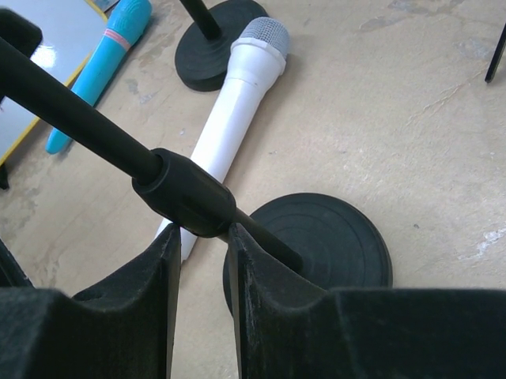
Q: If a portrait-mode effect kept the foreground crisp and blurred the background, which of the teal microphone located at (96, 79) or the white-looking microphone located at (256, 66) would end up sharper?
A: the white-looking microphone
Q: Suppose the white-looking microphone located at (256, 66) is centered in the frame; which way should the camera turn to center the teal microphone located at (96, 79) instead, right or left?
A: left
Q: A rangefinder aimed at the teal microphone located at (96, 79) accidentally measured the white-looking microphone located at (256, 66) instead. Is the resulting reading for the teal microphone located at (96, 79) too high or too low?
A: too low
Q: After rotating the image a quarter turn to the left, would the white-looking microphone located at (256, 66) sit above or below the teal microphone located at (96, 79)?
A: above
